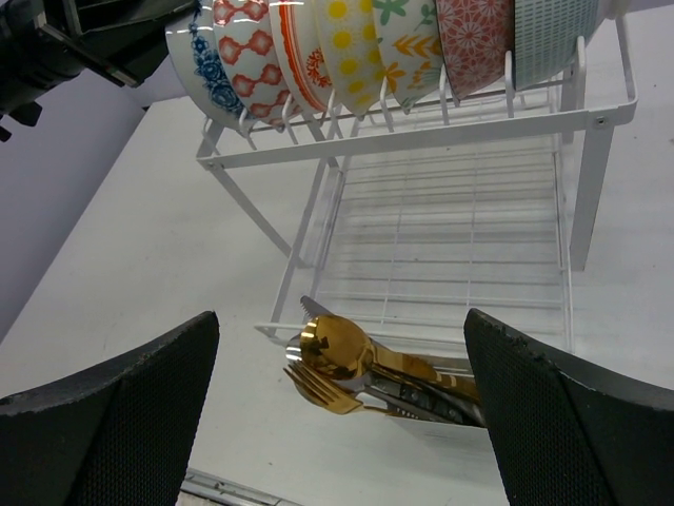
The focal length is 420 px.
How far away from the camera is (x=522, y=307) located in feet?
1.41

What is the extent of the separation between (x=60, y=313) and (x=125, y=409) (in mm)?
764

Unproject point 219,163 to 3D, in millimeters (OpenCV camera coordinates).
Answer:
(-99, -76, 326)

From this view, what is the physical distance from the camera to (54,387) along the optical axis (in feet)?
0.27

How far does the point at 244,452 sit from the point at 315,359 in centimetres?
25.5

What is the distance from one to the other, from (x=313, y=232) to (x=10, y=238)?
0.63 meters

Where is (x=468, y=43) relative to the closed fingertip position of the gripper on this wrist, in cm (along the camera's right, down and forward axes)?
(6.7, -13.3, 7.0)

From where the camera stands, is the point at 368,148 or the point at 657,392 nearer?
the point at 657,392

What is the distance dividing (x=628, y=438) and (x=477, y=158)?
525 millimetres

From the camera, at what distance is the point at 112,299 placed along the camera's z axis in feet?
2.20

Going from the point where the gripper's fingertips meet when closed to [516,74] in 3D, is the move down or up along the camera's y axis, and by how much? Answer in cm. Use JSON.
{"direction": "up", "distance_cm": 12.1}

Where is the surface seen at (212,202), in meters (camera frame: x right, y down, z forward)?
(-0.225, -0.096, 0.699)

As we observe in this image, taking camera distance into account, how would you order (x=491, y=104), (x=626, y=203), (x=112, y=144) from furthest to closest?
(x=112, y=144) → (x=491, y=104) → (x=626, y=203)

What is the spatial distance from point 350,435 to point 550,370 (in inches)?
14.81

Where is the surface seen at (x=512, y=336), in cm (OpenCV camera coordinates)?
(4.5, 2.1, 11.2)

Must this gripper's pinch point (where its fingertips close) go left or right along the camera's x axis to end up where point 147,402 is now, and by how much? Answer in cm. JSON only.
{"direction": "left", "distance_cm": 4.4}

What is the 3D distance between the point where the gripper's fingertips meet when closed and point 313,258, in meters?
0.41

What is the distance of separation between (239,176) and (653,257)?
0.59 meters

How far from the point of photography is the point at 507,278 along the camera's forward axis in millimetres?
451

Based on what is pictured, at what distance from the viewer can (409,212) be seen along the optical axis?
54.1 cm

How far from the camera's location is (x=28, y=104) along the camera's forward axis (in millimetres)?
352

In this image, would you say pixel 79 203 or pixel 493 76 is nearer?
pixel 493 76

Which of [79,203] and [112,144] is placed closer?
[79,203]

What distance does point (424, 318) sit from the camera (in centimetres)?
46.0

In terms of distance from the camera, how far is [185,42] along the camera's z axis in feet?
0.90

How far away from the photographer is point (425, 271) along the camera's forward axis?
49.1cm

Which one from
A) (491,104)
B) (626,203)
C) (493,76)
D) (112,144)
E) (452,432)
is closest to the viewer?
(493,76)
